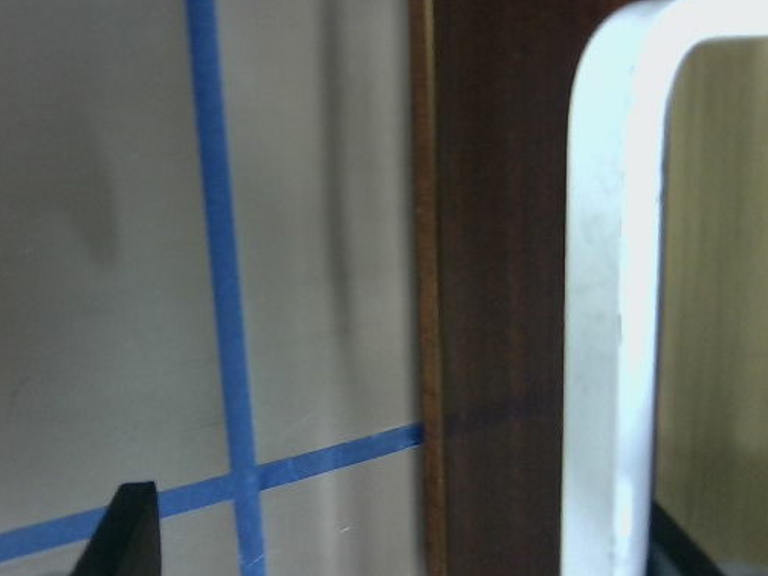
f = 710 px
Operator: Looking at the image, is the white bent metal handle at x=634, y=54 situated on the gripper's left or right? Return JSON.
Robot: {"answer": "right"}
